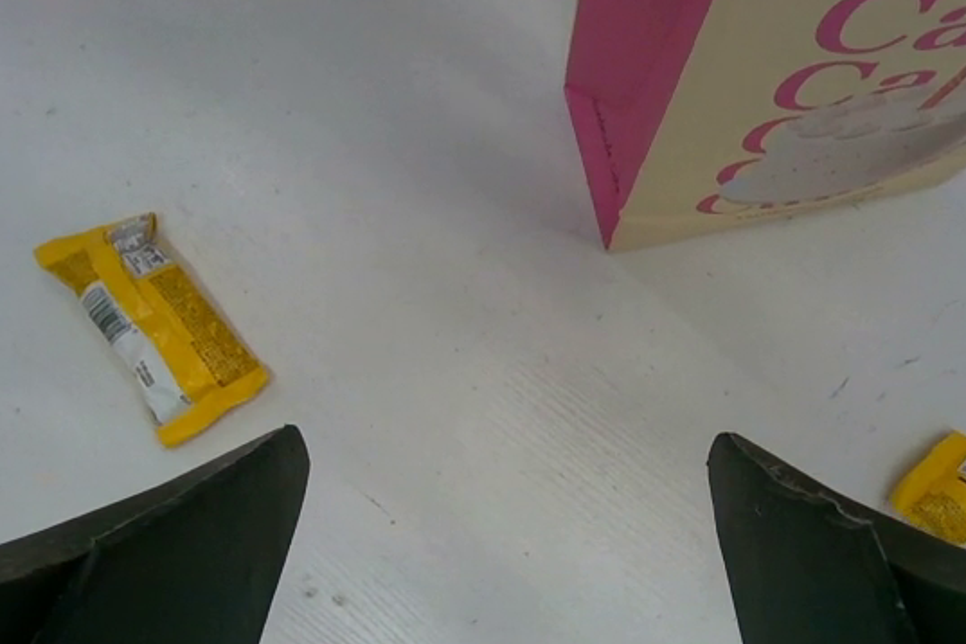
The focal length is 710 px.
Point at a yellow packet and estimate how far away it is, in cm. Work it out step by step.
Location: (195, 367)
Opposite edges: (94, 231), (221, 416)
Apparent size = sqrt((221 - 94)**2 + (416 - 231)**2) = 224 px
Physical size ~ 12.4 cm
Depth = focal length * physical size / apparent size = 710 * 12.4 / 224 = 39.3 cm
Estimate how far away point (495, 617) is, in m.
0.366
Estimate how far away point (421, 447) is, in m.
0.381
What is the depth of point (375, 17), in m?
0.428
